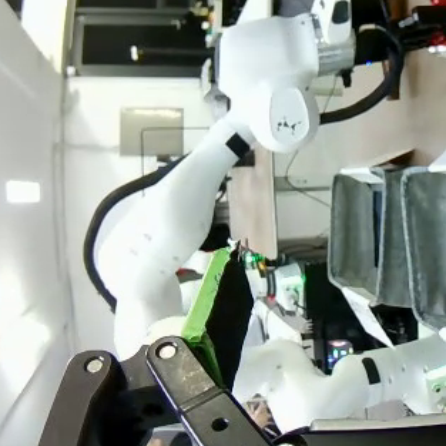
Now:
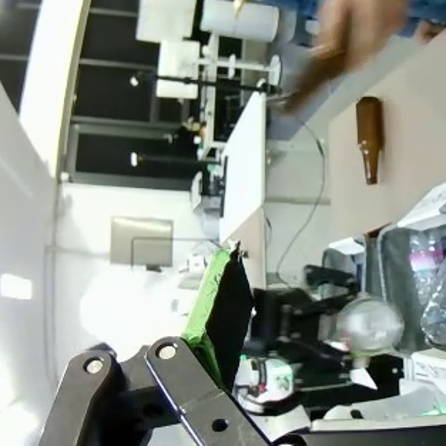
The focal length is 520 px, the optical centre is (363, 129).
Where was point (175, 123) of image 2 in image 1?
[183, 8]
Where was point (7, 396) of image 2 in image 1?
[18, 308]
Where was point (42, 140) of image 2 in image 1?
[45, 36]
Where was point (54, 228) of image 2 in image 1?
[62, 125]
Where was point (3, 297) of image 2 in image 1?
[10, 204]
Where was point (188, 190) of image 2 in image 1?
[198, 77]
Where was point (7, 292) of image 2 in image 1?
[14, 198]
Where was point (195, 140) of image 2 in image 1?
[203, 25]
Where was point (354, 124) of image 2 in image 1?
hidden
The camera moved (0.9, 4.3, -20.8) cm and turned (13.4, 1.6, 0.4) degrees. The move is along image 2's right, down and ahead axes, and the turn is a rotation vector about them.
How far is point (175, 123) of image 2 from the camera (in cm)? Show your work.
Match in image 1: (183, 8)
Lens distortion: too large to triangulate
Depth by eye ≈ 613.1 cm
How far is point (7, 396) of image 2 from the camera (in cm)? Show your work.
Match in image 1: (18, 308)
Lens distortion: too large to triangulate
Depth by eye ≈ 286.0 cm
